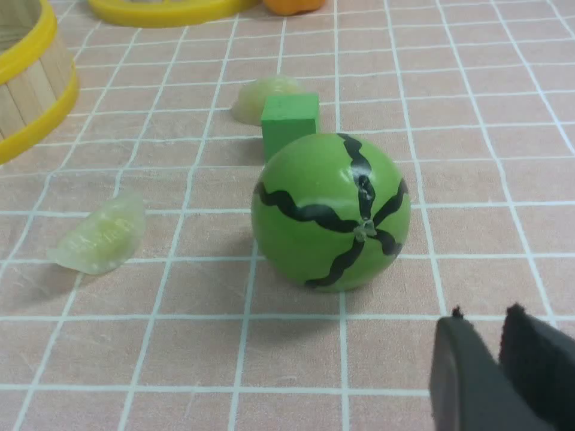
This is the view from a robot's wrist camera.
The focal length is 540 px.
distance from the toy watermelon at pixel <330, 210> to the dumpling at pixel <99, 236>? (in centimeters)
Somewhere around 14.2 cm.
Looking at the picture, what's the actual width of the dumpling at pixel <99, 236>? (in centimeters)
About 3.4 cm.
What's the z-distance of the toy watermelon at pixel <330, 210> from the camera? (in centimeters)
It's roughly 23.3 cm from the lens.
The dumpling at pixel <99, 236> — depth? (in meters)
That's 0.308 m.
